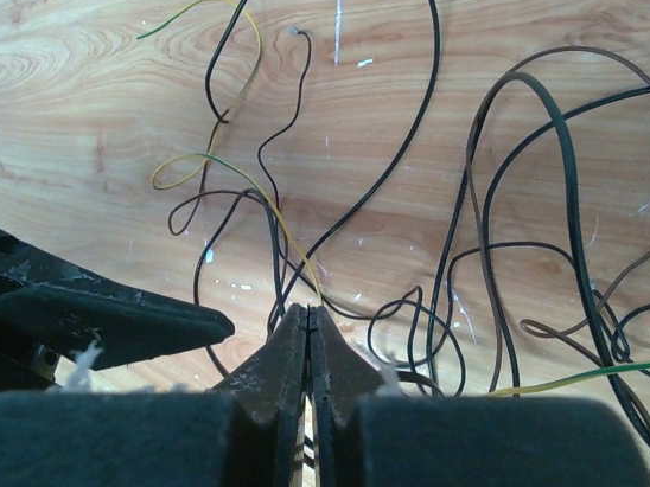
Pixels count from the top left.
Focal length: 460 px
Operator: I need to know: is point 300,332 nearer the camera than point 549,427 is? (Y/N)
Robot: N
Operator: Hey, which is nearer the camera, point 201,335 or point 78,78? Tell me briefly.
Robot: Point 201,335 is the nearer one.
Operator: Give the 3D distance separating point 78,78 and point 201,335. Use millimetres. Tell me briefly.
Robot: My estimate is 373 mm.
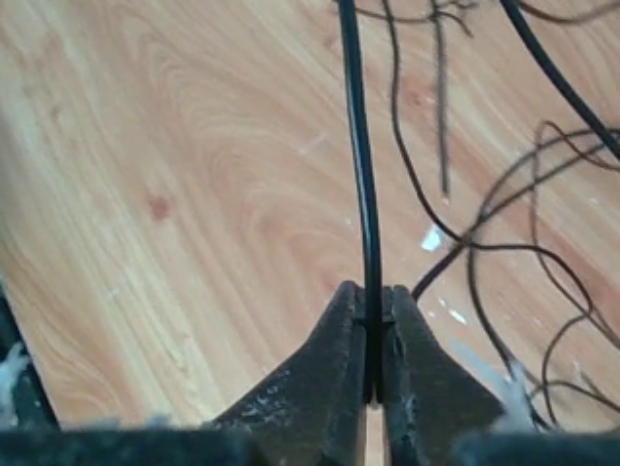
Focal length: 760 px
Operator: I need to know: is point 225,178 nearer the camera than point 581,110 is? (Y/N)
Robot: N
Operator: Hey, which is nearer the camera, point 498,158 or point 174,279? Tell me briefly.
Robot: Point 498,158 is the nearer one.
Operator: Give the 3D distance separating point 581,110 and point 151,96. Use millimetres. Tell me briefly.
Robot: My estimate is 276 mm.
